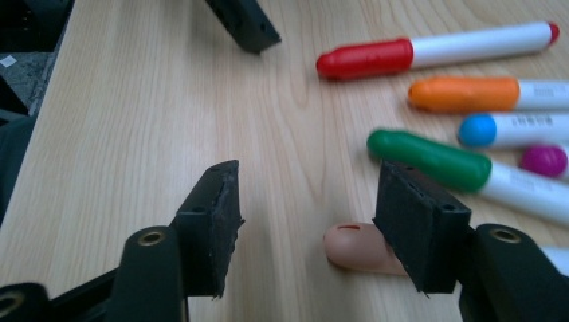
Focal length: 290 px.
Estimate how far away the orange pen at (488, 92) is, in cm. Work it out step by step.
Actual size ~ 1.5 cm
Endpoints: (488, 78), (488, 110)
Size in the image = 110 - 78 = 32 px
Distance from the camera = focal length * actual size / size in the image = 290 * 1.5 / 32 = 13.6 cm
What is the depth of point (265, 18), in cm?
13.8
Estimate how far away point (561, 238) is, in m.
0.117
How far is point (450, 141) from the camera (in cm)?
13.7
